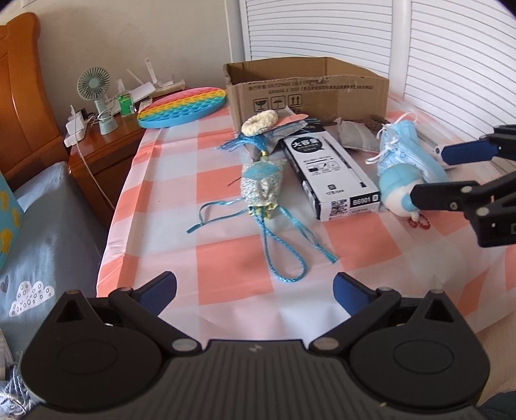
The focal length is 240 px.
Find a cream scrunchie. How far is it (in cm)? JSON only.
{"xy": [262, 121], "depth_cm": 26.2}
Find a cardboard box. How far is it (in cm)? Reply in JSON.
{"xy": [325, 88], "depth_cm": 29.9}
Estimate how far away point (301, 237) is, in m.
0.200
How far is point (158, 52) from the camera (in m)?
0.763
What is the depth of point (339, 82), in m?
0.294
